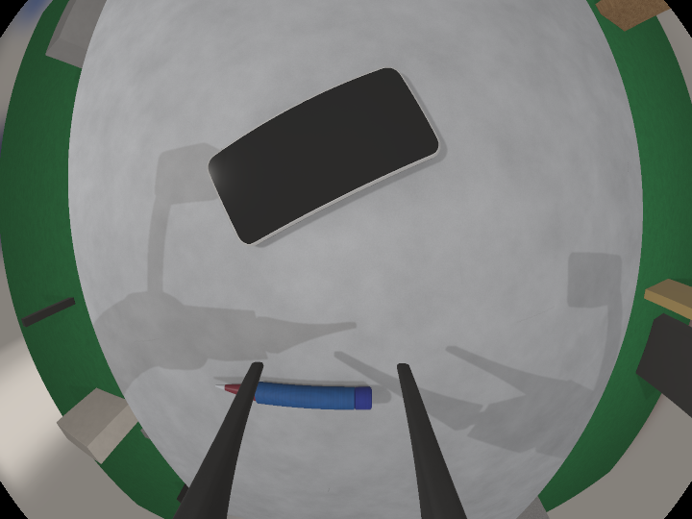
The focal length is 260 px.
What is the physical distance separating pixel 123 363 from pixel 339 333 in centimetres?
26.0

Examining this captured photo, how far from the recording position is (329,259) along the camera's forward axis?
165mm

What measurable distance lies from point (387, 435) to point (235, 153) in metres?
0.26

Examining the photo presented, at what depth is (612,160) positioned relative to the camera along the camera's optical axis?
137 millimetres

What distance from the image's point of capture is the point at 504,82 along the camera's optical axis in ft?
0.44

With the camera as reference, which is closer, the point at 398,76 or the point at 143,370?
the point at 398,76

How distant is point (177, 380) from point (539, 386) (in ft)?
1.19

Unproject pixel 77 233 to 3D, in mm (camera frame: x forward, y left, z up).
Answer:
(168, 295, 29)

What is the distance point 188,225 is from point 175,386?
0.17 meters

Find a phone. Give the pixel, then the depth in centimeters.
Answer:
(321, 153), 14.4 centimeters

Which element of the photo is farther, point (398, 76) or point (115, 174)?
point (115, 174)

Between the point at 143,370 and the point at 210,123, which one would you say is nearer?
the point at 210,123

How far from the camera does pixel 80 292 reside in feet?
3.38

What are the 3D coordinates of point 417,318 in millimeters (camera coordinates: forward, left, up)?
(172, -50, -42)

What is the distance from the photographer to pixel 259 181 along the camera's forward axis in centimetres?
14.8

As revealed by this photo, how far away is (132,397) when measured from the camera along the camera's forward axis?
8.19 inches

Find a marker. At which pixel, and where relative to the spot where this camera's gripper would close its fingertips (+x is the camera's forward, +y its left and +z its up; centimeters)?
(309, 396), offset (3.9, 1.7, -4.3)

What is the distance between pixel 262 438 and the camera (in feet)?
0.67

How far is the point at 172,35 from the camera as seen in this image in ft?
0.42
